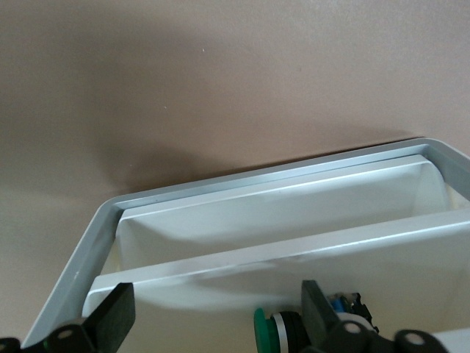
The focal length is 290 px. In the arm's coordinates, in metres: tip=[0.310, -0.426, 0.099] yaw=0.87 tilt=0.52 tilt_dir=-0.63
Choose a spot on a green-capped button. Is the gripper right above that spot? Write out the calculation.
Green-capped button: at (264, 334)
Going straight down, the gripper lands at: (219, 256)
Gap right in the picture ≈ 0.025 m
Gap up in the picture ≈ -0.038 m
Picture right, in the arm's axes = (cos(yaw), sin(yaw)) = (cos(0.87), sin(0.87)) = (0.645, 0.764)
Picture up, in the arm's axes = (-sin(yaw), cos(yaw)) = (-0.764, 0.645)
Move = gap right · picture right + gap up · picture up = 0.025 · (0.645, 0.764) + (-0.038) · (-0.764, 0.645) = (0.045, -0.005) m
Target = tip + move = (0.310, -0.426) + (0.045, -0.005) = (0.355, -0.431) m
Length of the move = √(0.045² + (-0.005)²) = 0.045 m
Lined up (within 0.02 m)? 0.045 ≥ 0.02, so no
